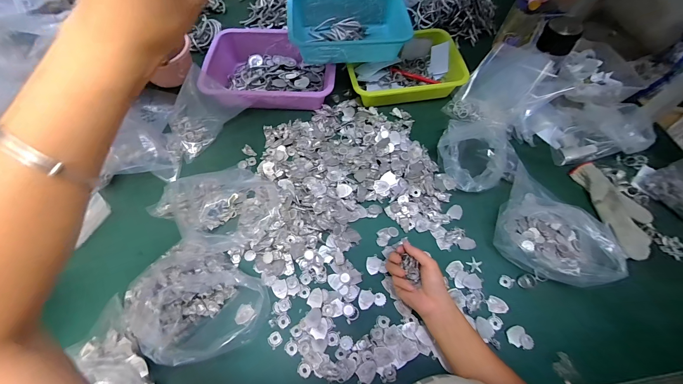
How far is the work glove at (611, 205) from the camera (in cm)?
58.1
